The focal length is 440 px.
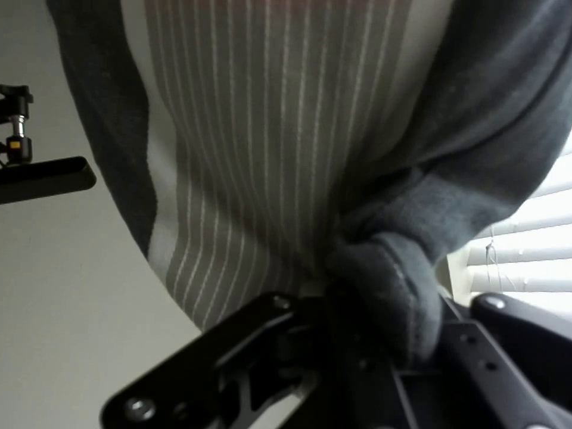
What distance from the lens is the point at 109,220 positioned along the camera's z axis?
1.042 m

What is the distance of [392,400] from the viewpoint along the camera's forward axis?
0.251 feet

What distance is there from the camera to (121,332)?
1.057 meters

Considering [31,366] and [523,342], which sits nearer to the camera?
[523,342]

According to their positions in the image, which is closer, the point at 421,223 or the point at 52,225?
the point at 421,223

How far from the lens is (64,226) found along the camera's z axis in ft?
3.286

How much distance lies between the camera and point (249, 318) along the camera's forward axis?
111 millimetres

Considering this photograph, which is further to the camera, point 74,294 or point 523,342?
point 74,294

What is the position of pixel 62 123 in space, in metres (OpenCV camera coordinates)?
(-0.514, -0.210, 1.004)

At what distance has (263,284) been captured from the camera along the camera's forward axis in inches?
6.28

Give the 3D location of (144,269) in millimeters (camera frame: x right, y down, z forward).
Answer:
(-351, 137, 1079)

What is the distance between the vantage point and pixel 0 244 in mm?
950

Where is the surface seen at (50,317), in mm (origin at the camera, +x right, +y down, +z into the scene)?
(-538, 236, 990)

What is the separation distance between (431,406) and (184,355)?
5.3 centimetres

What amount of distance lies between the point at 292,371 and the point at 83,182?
503mm

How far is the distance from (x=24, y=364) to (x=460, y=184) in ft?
3.646

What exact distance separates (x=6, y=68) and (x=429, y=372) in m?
1.144

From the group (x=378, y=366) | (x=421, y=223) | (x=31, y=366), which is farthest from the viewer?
(x=31, y=366)

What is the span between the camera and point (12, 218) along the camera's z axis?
0.960 meters

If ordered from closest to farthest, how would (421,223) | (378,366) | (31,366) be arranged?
(378,366) < (421,223) < (31,366)

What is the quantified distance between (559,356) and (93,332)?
1.091 m

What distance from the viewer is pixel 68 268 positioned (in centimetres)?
100.8

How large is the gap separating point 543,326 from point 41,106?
110.9cm
